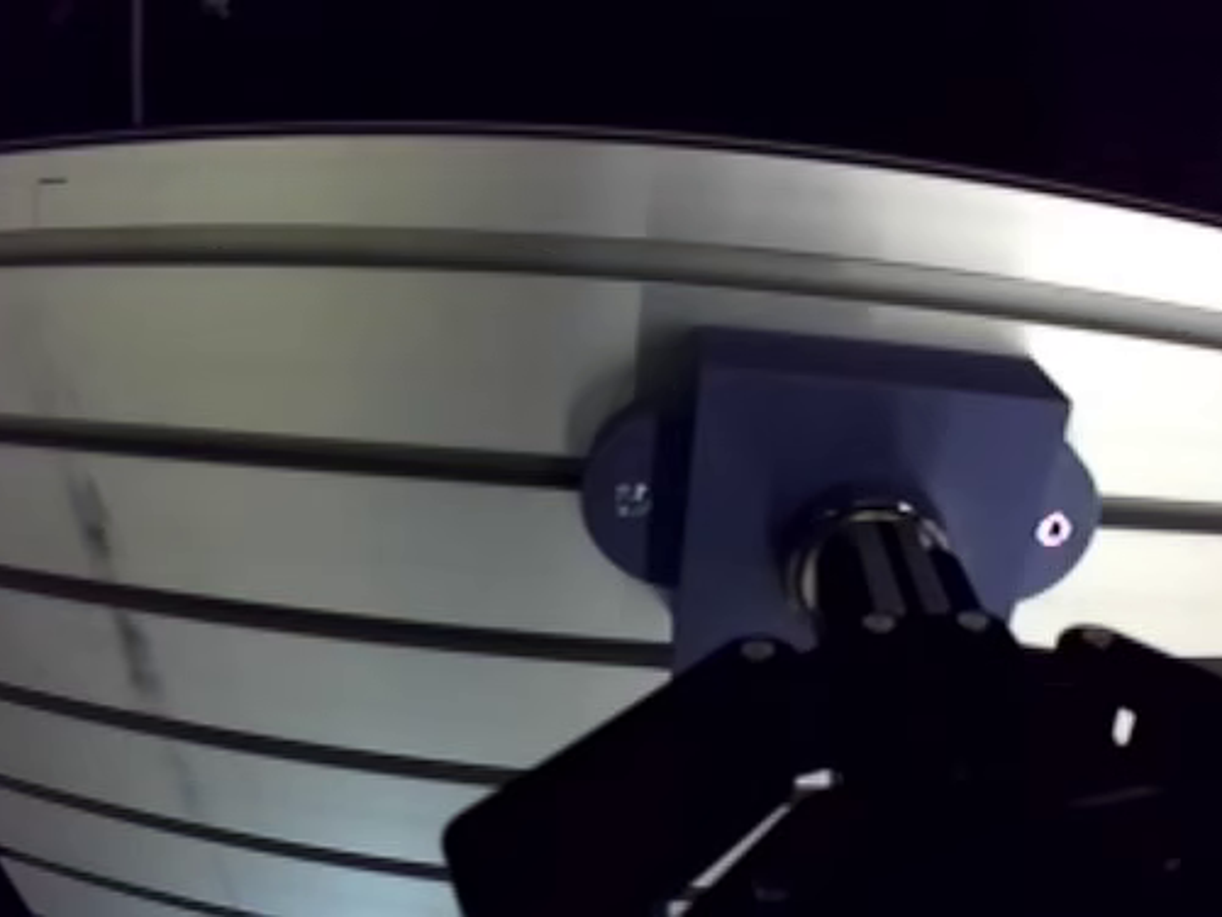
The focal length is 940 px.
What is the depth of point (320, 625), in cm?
23.2
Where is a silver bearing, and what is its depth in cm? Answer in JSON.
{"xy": [867, 518], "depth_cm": 17.5}
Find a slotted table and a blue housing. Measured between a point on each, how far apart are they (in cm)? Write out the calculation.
Slotted table: at (298, 367), depth ≈ 19.6 cm
Blue housing: at (762, 440), depth ≈ 18.0 cm
Gap across the image ≈ 10.4 cm
Depth gap = 19.6 - 18.0 = 1.6 cm
Straight-line distance = √(gap across the image² + depth gap²) = √(10.4² + 1.6²) = 10.5 cm
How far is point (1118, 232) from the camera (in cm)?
18.6
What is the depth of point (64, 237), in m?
0.18
